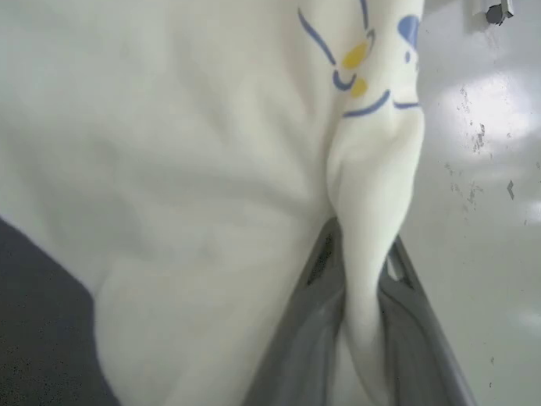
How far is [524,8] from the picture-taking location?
1192 mm

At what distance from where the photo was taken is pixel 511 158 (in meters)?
1.073

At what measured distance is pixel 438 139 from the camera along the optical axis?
903 mm

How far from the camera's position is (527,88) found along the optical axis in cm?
113.1

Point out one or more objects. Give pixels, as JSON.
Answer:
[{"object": "shirt", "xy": [157, 110]}]

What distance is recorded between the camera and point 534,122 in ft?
3.725

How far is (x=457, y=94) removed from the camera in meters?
0.941

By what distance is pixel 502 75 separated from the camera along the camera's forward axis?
1.066 m
